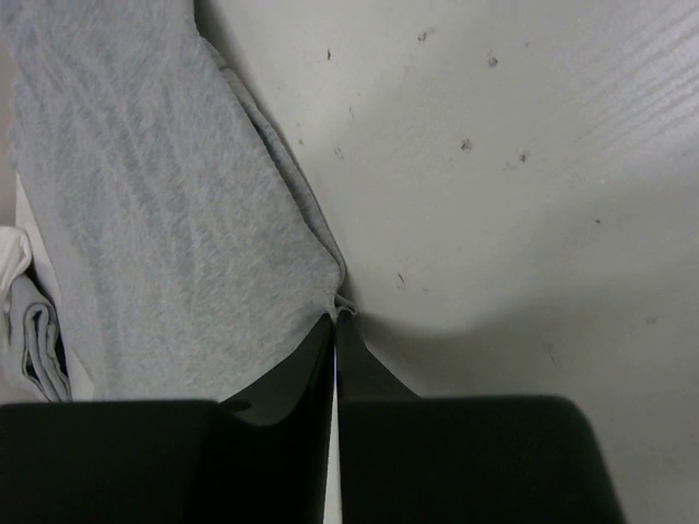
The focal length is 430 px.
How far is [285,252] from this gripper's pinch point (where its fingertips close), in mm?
33

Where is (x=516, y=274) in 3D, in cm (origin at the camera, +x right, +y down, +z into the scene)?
(3.9, 0.2, 10.2)

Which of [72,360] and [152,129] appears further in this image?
[72,360]

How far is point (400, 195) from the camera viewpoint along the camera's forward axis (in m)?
0.121

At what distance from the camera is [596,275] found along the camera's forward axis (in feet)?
0.296

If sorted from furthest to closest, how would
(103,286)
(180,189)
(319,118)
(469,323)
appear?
1. (103,286)
2. (180,189)
3. (319,118)
4. (469,323)

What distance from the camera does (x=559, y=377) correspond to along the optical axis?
101 mm

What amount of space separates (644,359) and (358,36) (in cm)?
10.6

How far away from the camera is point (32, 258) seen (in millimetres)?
548

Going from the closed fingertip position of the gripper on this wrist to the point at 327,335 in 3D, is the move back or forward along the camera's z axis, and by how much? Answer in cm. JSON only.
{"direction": "back", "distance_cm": 2.5}

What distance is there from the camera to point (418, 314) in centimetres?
12.6

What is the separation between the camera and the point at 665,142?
0.253 feet

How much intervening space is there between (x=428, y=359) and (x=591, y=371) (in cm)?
4.5

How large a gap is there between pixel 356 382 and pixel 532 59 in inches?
3.00

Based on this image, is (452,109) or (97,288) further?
(97,288)

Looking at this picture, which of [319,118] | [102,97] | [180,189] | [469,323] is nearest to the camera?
[469,323]

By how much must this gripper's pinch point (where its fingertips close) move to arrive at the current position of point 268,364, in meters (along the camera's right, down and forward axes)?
(-0.031, 0.023, 0.034)

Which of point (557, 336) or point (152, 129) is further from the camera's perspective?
point (152, 129)

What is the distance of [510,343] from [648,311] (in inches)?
1.24

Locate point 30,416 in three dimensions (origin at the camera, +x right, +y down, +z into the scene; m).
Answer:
(-0.025, 0.012, 0.033)

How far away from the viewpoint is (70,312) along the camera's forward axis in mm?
428

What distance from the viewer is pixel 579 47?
0.272ft

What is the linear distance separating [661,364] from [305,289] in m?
0.107

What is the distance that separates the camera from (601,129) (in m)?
0.084

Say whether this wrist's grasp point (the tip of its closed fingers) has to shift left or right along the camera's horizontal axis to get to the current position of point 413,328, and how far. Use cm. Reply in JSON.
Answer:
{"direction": "right", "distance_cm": 2.3}

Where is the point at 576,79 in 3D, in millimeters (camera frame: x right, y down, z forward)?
(45, -37, 84)

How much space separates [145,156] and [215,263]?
2.96 inches
